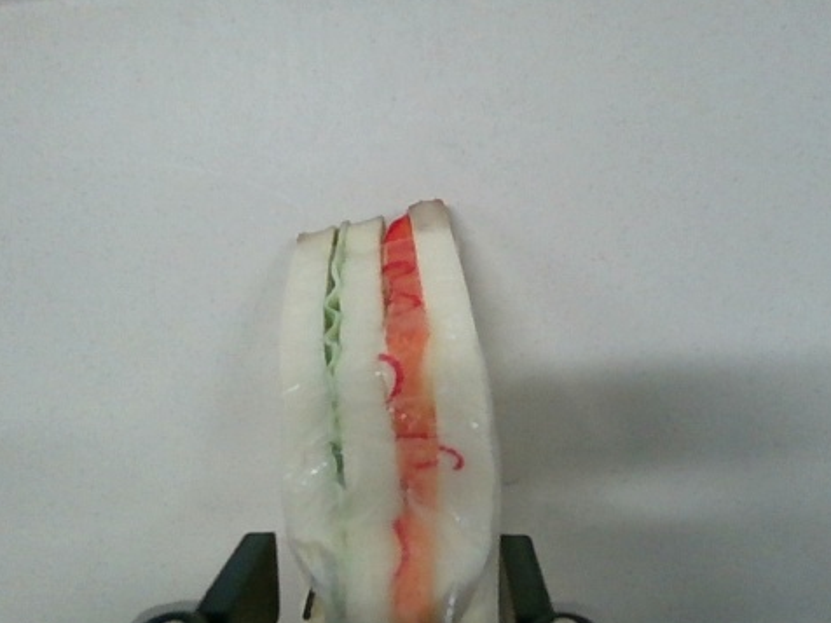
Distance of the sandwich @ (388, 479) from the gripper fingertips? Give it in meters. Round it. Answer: 0.03 m
